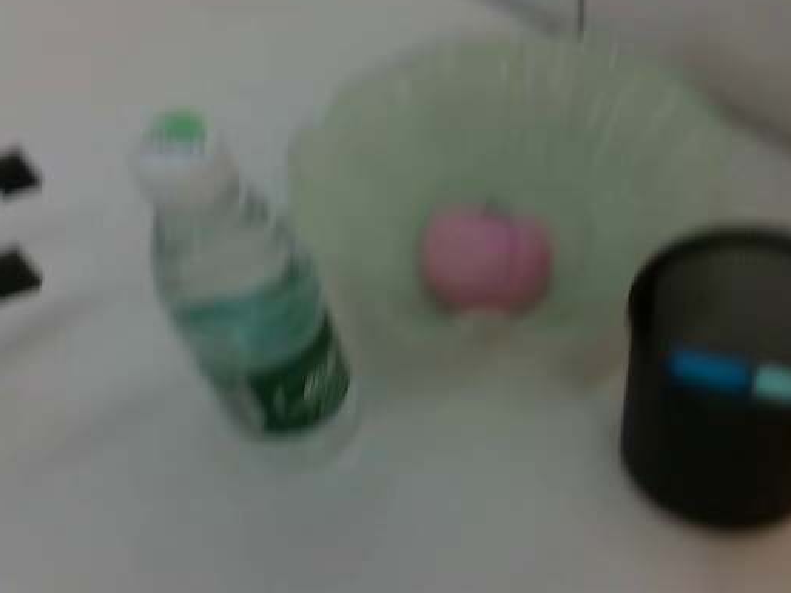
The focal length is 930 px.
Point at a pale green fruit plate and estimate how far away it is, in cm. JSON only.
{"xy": [574, 134], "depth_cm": 50.8}
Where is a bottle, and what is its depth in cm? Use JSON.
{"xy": [235, 278], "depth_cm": 33.3}
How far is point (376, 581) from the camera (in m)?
0.39
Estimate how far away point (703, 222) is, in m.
0.45
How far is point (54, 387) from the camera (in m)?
0.47
